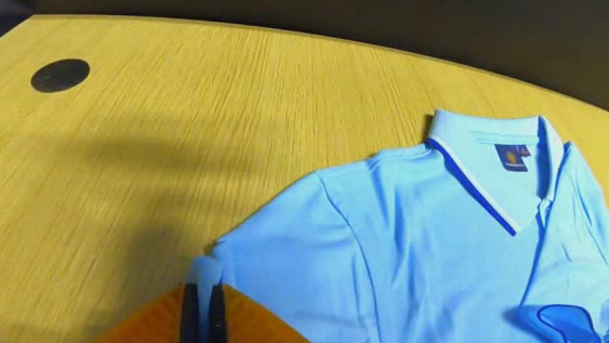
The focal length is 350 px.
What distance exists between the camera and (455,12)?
0.284m

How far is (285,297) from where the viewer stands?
0.534 ft

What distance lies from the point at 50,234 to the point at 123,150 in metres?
0.078

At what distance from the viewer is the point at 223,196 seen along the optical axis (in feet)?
0.649

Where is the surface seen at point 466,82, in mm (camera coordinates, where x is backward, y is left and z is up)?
(-337, -181, 99)

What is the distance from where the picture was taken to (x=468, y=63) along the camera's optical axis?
359mm

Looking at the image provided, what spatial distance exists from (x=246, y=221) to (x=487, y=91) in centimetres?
30.5

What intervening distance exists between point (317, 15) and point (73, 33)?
0.814ft

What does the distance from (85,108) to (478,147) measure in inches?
12.06

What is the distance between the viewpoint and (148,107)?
227 millimetres

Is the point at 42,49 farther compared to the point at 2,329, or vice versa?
the point at 42,49

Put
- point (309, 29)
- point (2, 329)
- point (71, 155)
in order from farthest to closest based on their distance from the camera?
1. point (309, 29)
2. point (71, 155)
3. point (2, 329)

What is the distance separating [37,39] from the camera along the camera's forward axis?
252 mm

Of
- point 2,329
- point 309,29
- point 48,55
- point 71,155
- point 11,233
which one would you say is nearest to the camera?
point 2,329

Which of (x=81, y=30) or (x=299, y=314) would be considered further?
(x=81, y=30)

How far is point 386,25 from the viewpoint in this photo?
315 millimetres

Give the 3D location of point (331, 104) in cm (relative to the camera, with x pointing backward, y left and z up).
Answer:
(-26.7, -2.2, 5.8)

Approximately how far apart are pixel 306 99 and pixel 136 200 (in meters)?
0.152

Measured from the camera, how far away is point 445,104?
1.000 ft

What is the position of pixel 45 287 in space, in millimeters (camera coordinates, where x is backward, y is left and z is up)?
(-135, 125, -74)

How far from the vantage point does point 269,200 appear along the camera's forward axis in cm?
20.3

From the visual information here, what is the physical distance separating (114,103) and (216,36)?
0.130 metres
